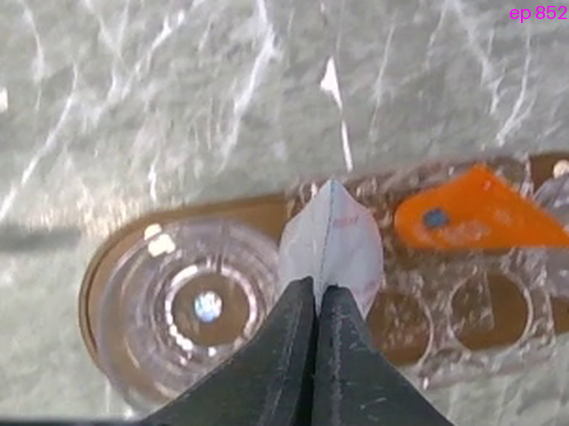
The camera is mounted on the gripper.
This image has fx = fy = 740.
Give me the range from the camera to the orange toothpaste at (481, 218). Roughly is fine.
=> Depth: 27 centimeters.
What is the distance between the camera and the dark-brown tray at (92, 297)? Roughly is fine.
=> Roughly 38 centimeters from the viewpoint.
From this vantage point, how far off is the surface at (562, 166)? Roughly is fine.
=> Roughly 40 centimeters from the viewpoint.
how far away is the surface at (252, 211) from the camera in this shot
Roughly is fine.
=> Estimated at 38 centimeters.
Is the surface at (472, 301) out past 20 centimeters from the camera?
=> Yes.
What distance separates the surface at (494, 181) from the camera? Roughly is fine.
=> It's about 24 centimeters away.
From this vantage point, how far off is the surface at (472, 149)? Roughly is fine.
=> I'd say 42 centimeters.
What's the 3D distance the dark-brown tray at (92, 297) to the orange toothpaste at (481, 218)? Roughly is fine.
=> 20 centimeters
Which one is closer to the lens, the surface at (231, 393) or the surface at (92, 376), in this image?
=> That's the surface at (231, 393).
